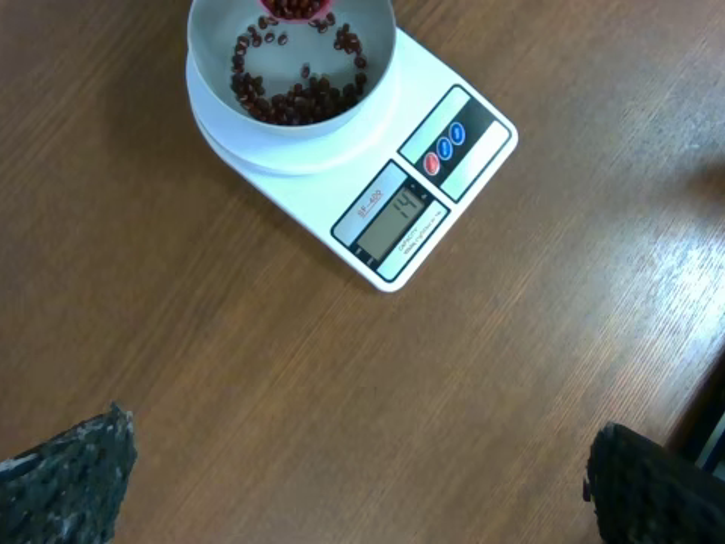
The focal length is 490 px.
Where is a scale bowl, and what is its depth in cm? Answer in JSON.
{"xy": [212, 35], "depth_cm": 30.1}
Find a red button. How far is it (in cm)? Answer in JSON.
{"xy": [431, 163], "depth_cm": 34.4}
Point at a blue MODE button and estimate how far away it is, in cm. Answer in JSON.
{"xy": [456, 133], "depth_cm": 34.7}
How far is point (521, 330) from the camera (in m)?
0.351
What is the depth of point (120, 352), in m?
0.339
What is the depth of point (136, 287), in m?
0.345
